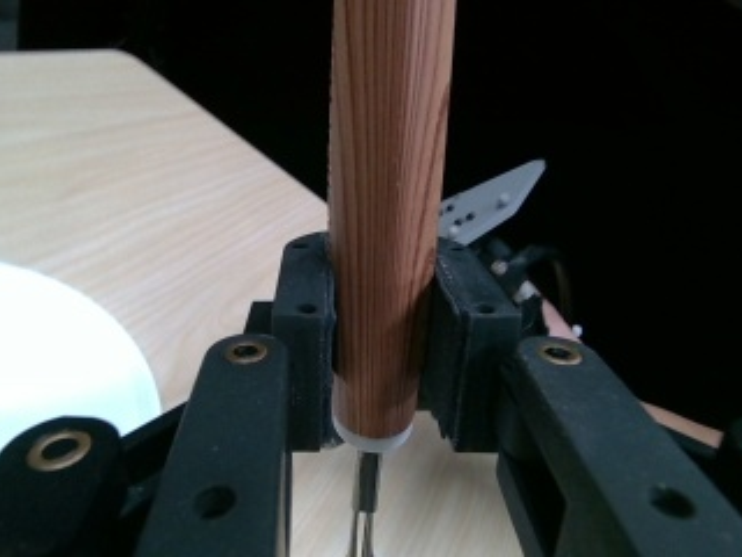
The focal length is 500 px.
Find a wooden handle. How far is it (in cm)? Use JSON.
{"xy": [393, 33], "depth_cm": 7.8}
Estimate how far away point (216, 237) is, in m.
0.420
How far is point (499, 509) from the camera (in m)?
0.351
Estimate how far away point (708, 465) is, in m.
0.065
